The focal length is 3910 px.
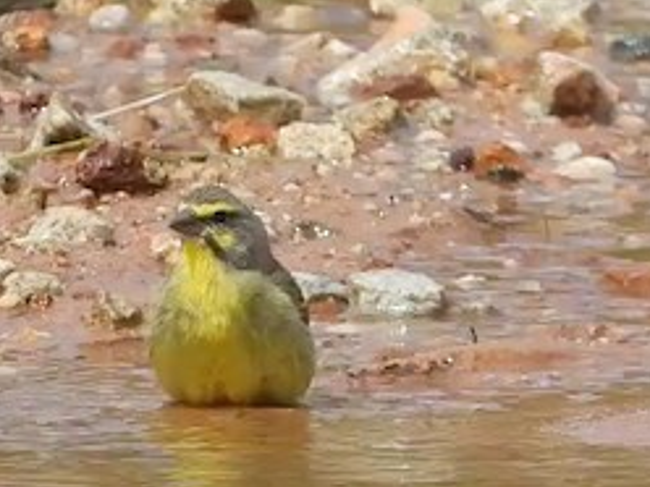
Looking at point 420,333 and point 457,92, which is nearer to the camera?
point 420,333

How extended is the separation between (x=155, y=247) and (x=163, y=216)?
257mm

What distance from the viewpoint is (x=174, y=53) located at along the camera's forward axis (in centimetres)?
1201

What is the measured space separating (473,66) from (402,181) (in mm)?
1362

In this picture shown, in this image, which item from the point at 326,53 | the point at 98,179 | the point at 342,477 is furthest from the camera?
the point at 326,53

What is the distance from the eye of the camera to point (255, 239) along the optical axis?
8.37m

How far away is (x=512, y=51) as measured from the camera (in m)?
12.2

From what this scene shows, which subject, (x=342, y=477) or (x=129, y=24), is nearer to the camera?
(x=342, y=477)

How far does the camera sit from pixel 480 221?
10.1 m

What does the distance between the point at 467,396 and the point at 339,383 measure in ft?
1.42

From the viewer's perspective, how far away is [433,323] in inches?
355

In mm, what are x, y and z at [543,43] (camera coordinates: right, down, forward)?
(691, -633, 12377)

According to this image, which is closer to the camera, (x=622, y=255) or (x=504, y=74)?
(x=622, y=255)

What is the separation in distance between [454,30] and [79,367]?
12.3 ft

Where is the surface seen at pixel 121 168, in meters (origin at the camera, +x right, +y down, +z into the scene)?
(-0.52, -0.19, 10.02)

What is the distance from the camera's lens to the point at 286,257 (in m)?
9.68

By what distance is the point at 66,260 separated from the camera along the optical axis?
374 inches

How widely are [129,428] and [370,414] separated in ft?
1.67

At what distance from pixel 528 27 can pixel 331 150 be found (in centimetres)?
210

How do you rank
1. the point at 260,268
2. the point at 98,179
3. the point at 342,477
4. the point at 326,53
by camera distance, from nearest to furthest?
the point at 342,477
the point at 260,268
the point at 98,179
the point at 326,53

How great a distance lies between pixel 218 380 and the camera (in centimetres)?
806

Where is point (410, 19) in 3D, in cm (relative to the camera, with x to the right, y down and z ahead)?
(26, -69, 1204)

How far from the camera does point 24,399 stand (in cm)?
802
